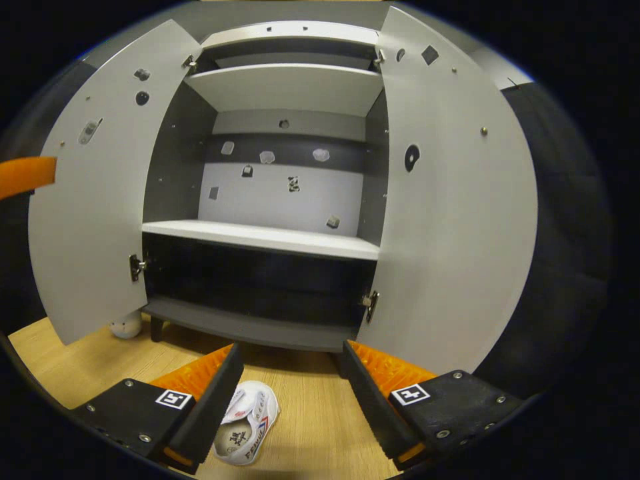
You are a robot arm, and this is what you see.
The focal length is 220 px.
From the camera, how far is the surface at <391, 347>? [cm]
about 25.5 centimetres
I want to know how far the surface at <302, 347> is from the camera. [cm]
about 33.6 centimetres
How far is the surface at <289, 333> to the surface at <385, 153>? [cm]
about 43.9 centimetres
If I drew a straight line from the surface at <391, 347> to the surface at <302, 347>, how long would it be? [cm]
about 16.3 centimetres
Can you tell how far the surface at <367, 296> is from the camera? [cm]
about 37.4 centimetres
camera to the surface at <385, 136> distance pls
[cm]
about 37.9 centimetres
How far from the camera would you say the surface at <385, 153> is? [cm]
about 38.0 centimetres
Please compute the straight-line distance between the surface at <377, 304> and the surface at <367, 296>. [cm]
about 4.3 centimetres
